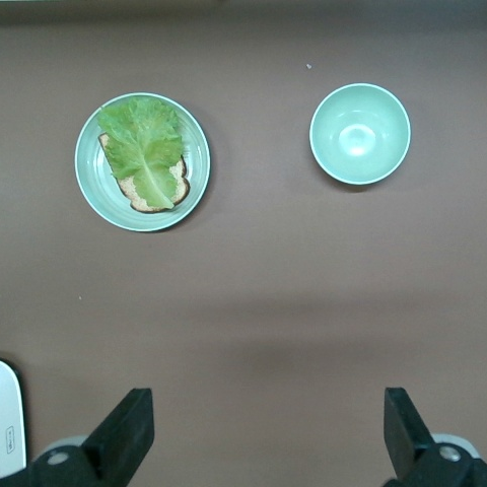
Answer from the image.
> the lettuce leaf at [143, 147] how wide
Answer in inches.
4.4
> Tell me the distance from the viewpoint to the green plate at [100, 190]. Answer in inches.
22.9
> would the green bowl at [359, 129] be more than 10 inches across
No.
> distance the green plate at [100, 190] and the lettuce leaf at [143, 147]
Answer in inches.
3.8
